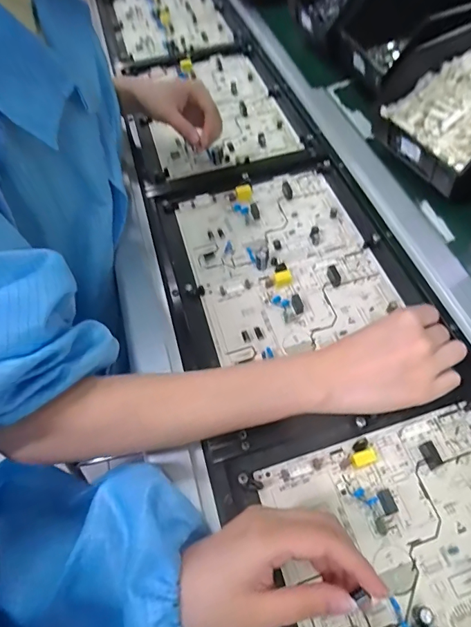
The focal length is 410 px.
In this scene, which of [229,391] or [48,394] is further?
[229,391]

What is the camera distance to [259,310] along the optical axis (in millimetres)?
431

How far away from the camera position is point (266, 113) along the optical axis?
0.612 meters

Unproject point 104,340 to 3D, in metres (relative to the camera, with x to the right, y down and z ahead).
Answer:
(-0.101, 0.020, 0.323)

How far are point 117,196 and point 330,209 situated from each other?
24.8 cm

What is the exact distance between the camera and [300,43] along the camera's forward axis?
0.657 meters

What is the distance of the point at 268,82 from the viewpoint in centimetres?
64.1

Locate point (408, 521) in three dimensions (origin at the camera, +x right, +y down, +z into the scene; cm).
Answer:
(13.5, 16.1, 32.0)

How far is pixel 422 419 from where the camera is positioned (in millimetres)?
360

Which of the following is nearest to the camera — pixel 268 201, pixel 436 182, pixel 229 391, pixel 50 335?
pixel 50 335

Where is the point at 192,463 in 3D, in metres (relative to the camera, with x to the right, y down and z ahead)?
(-0.036, 0.126, 0.350)

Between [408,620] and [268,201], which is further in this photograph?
[268,201]

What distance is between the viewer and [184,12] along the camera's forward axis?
0.801 m

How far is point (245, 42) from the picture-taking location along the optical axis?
2.317 ft

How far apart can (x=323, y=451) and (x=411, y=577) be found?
4.13 inches

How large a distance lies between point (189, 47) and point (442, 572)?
829mm

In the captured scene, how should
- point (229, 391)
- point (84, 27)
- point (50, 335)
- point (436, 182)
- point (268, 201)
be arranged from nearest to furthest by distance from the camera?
point (50, 335) < point (229, 391) < point (84, 27) < point (436, 182) < point (268, 201)

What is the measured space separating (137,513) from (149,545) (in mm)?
20

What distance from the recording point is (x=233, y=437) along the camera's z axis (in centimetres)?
35.5

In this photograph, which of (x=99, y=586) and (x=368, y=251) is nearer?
(x=99, y=586)

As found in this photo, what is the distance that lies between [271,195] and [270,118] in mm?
165

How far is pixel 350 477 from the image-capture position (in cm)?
33.8

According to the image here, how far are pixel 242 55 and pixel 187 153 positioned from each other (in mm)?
253
